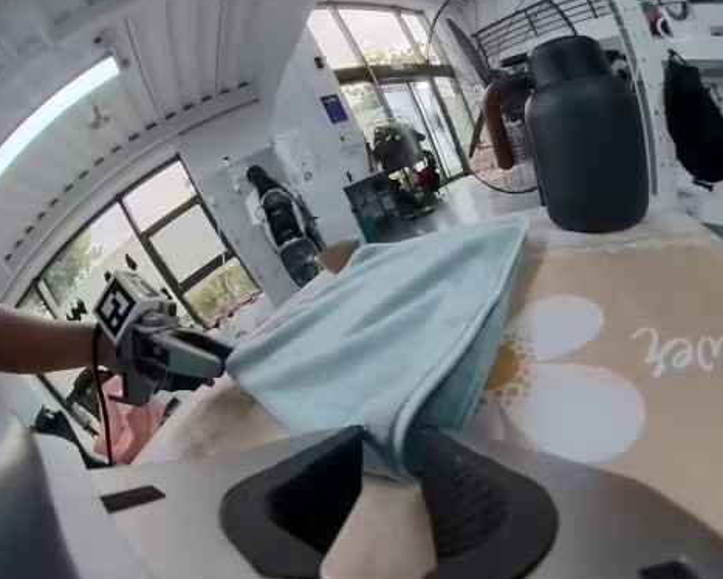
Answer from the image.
**Question:** For this image, is the camera closer to the surface at (581,369) or not, when compared with the surface at (418,115)? True or false?
**Answer:** true

**Question:** Is the gap between the camera and the surface at (346,106) smaller than 150 cm? True or false?
**Answer:** false

**Question:** Along the viewing direction, how far away is the surface at (228,250)? (in cm)
**Answer:** 307

**Question:** I need the actual distance from the surface at (260,276) to the surface at (418,115), not the on-screen one. (in cm)
**Answer:** 436

**Question:** Next: the surface at (260,276) or the surface at (355,150), which is closer to the camera?
**Answer:** surface at (260,276)

**Question:** Depth to the surface at (349,209), please. (in cm)
**Answer:** 306

**Question:** Quick check: how far is the surface at (355,150) from the surface at (346,106)? (in cm)
**Answer:** 78

